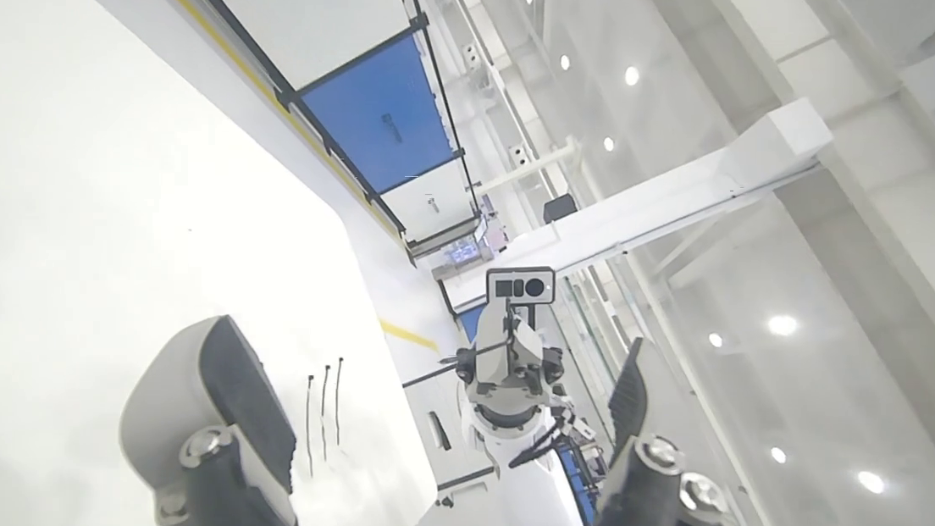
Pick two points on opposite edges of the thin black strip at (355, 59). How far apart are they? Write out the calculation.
Physical span: about 74.9 cm
Edge pixels: (293, 96), (427, 18)
Span in pixels = sqrt((427 - 293)^2 + (96 - 18)^2) = 155 px
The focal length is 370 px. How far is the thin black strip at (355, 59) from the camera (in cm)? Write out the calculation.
Distance = focal length * physical span / span in pixels = 370 * 74.9 / 155 = 178.8 cm
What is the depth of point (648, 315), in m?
4.62
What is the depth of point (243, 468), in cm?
7.7
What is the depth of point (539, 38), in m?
4.68
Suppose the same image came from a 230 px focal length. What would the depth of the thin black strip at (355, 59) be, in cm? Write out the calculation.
Distance = focal length * physical span / span in pixels = 230 * 74.9 / 155 = 111.1 cm
